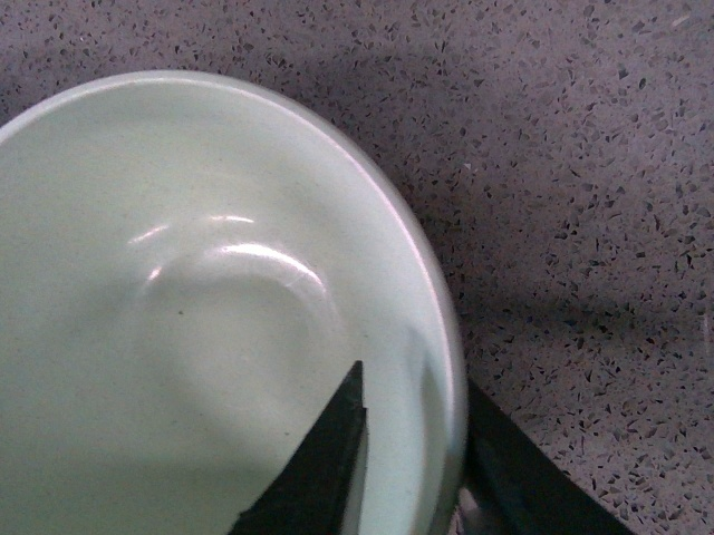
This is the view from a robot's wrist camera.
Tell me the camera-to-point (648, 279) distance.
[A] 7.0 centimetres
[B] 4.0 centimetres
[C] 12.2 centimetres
[C]
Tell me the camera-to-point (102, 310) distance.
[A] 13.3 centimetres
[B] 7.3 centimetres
[A]
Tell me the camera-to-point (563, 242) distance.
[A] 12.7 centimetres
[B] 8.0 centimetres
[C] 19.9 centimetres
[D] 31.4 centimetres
[A]
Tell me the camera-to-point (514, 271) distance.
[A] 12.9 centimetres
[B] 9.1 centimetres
[A]
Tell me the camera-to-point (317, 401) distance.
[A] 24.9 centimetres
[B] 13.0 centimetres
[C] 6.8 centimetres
[B]
